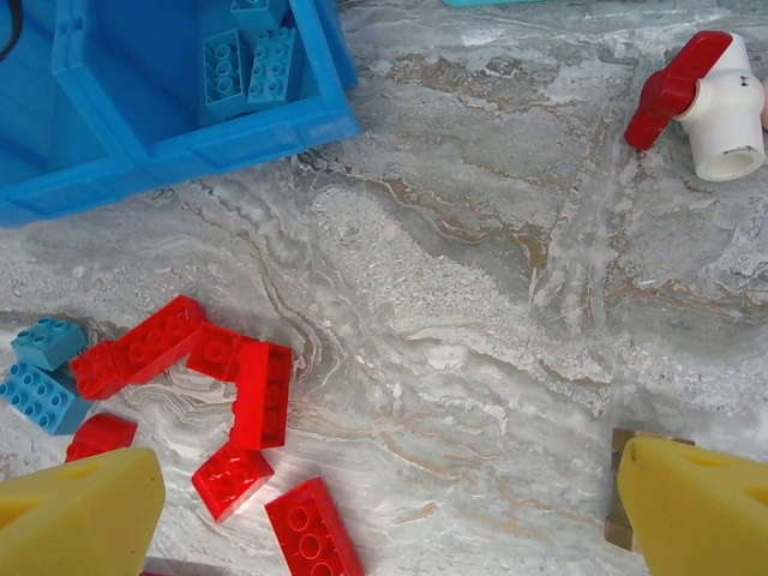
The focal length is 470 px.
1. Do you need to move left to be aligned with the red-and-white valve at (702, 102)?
No.
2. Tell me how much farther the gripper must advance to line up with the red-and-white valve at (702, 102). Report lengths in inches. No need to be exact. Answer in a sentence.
In the gripper's forward direction, the gap from the tips to the red-and-white valve at (702, 102) measures 8in.
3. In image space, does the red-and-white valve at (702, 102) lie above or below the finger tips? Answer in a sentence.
The red-and-white valve at (702, 102) appears above the finger tips in the picture.
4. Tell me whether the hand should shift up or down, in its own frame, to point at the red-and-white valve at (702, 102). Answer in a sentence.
In gripper coordinates, pointing straight at the red-and-white valve at (702, 102) requires the gripper to move up.
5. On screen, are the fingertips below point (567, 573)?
No.
